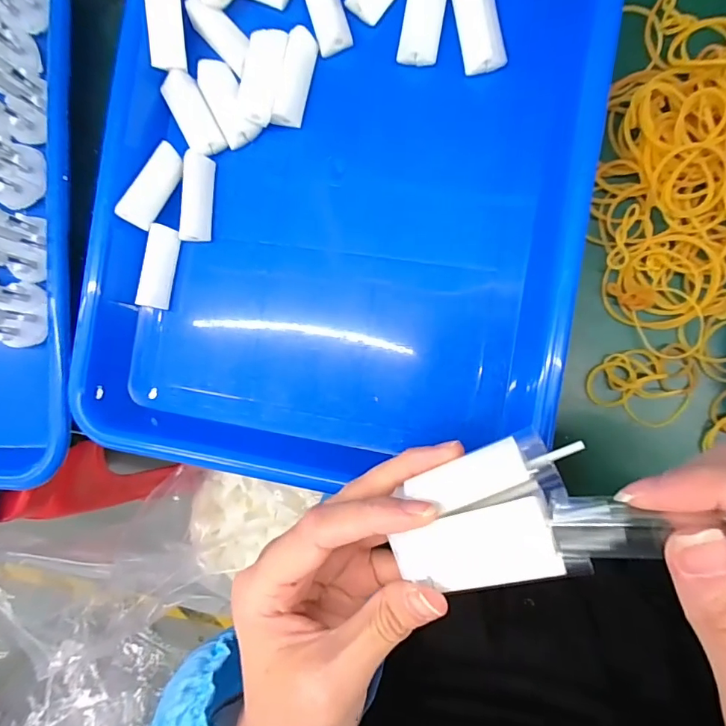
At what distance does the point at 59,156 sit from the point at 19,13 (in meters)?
0.10

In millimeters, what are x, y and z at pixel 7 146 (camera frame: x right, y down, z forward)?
(-209, -128, 271)

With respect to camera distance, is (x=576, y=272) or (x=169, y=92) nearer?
(x=576, y=272)

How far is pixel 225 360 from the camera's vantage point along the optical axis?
25.8cm

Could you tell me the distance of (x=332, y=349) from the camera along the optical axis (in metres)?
0.25

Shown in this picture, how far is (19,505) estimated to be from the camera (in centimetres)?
60.8

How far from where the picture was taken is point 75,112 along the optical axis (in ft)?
0.97

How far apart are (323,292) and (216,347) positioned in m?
0.07

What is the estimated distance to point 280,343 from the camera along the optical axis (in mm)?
253

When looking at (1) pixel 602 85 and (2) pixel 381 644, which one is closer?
(2) pixel 381 644

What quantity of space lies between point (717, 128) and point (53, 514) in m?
0.82

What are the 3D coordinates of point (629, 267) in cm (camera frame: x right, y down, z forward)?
(13.2, -4.8, 22.9)

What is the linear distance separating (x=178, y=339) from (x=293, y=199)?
10.3 cm

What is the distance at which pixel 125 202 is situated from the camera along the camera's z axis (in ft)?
0.80

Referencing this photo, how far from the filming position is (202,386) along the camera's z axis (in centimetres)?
25.9

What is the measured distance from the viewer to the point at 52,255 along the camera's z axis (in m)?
0.26

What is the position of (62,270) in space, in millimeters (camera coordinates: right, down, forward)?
(-172, -53, 264)

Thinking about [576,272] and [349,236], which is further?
[349,236]

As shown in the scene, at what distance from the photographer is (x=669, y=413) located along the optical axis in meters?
0.23

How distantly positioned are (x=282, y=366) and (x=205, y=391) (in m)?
0.05

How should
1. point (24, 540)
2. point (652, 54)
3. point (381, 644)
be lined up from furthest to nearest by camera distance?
point (24, 540)
point (652, 54)
point (381, 644)

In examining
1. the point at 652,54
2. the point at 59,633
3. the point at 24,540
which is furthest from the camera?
the point at 59,633

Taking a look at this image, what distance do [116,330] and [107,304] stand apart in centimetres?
1.5
